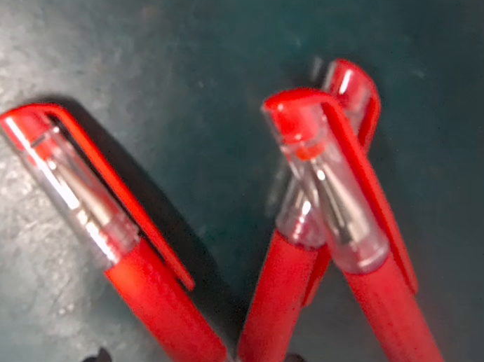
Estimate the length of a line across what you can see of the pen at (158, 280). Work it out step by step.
Actual span ≈ 1.5 cm
Edges: (127, 304), (182, 264)
Apparent span = √((182 - 127)² + (304 - 264)²) = 68 px
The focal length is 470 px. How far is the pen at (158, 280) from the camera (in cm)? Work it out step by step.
Distance from the camera = focal length · actual span / apparent span = 470 · 1.5 / 68 = 10.4 cm
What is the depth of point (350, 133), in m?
0.10
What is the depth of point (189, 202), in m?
0.11
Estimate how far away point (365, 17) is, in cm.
10.1
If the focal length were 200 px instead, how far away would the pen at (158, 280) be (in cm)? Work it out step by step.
Distance from the camera = focal length · actual span / apparent span = 200 · 1.5 / 68 = 4.4 cm
